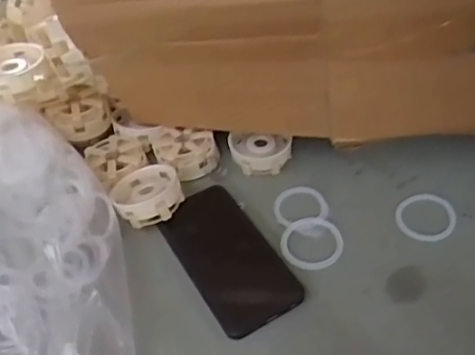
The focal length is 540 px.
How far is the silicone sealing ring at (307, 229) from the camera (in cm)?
54.7
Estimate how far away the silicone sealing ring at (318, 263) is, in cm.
51.6
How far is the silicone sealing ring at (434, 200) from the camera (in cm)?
53.3
